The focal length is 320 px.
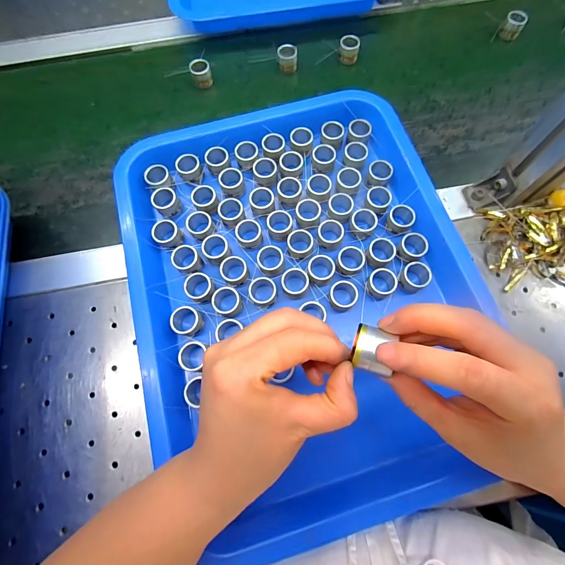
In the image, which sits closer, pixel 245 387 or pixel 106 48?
pixel 245 387

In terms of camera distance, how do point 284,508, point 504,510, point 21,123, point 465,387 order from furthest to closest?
point 21,123, point 504,510, point 284,508, point 465,387

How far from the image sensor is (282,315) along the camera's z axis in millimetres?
180

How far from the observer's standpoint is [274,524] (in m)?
0.258

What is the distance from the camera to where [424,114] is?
0.378 m

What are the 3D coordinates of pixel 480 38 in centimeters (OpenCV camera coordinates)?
(27.0, -33.3, 41.3)

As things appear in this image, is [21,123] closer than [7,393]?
No

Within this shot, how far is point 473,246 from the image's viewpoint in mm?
324

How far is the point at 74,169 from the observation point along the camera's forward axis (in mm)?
374

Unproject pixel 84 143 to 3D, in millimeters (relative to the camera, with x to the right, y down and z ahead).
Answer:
(-236, -167, 384)

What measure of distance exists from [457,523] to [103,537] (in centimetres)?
23.1

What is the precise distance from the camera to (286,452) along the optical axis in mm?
168

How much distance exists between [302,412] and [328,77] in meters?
0.413

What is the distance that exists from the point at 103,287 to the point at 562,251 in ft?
1.502

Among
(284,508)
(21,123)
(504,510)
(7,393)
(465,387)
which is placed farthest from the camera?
(21,123)

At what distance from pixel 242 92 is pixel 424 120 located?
23.0cm

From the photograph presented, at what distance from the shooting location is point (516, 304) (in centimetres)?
30.4

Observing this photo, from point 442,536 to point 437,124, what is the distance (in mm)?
400

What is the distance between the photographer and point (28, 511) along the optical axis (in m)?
0.277

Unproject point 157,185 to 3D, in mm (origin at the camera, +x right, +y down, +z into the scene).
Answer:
(-128, -101, 330)

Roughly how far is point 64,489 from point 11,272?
0.209 m

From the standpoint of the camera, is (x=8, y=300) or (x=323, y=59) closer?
(x=8, y=300)

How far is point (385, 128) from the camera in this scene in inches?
13.02
